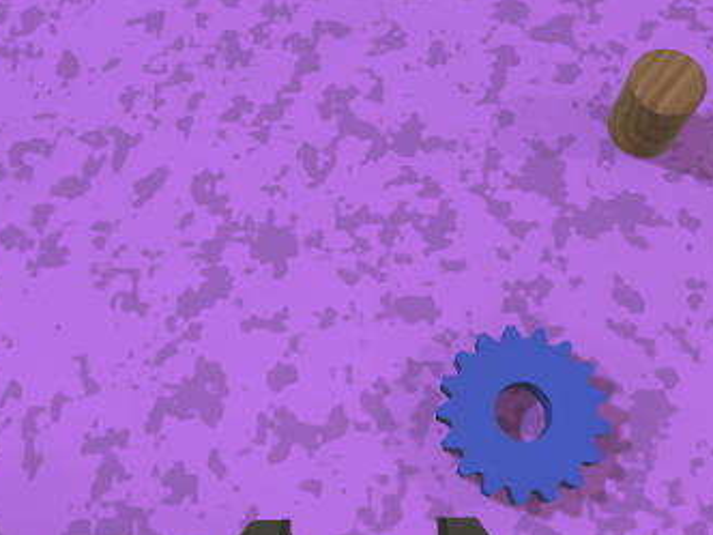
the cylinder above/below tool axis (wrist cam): 6 cm up.
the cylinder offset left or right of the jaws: 7 cm right.
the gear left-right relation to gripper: Right.
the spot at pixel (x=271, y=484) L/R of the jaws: Left.
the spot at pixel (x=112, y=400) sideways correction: 6 cm left.
